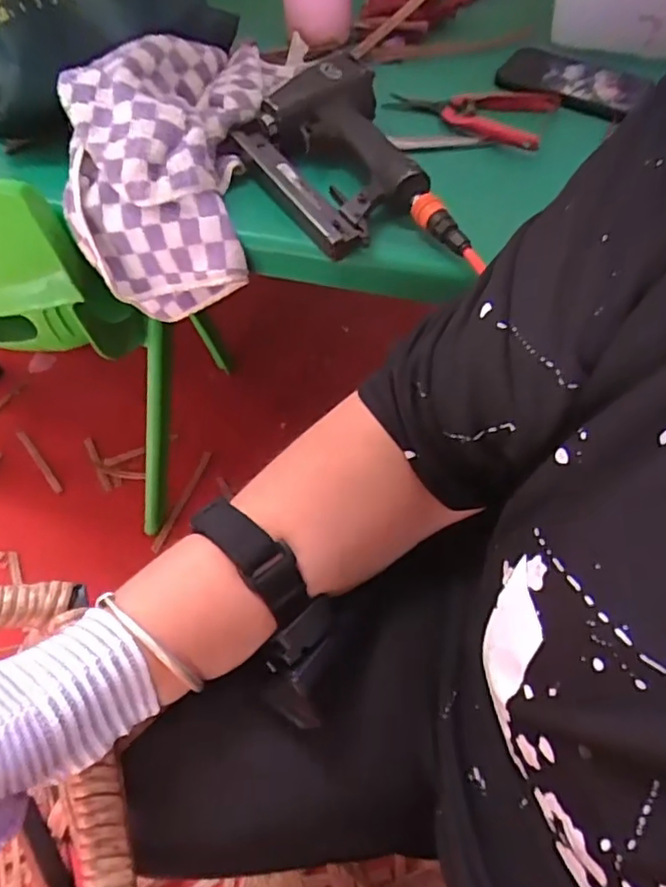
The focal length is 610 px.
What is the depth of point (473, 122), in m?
0.564
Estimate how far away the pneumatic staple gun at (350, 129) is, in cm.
52.8
